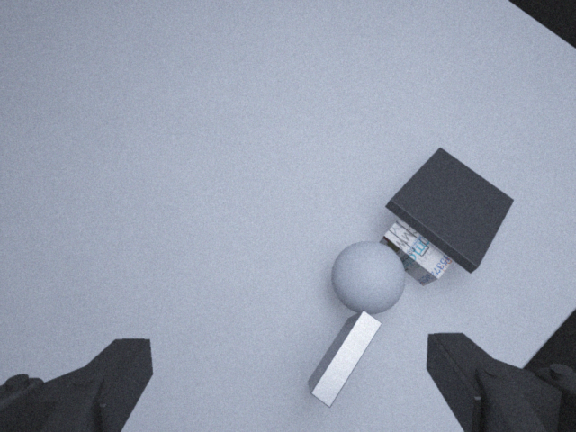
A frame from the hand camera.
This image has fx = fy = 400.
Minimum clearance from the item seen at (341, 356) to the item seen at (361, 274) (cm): 0.5 cm
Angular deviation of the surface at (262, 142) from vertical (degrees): 90 degrees
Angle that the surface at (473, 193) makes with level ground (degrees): 27 degrees
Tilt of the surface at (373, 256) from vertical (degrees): 65 degrees
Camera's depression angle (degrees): 72 degrees
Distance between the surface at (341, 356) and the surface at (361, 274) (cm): 7.6 cm
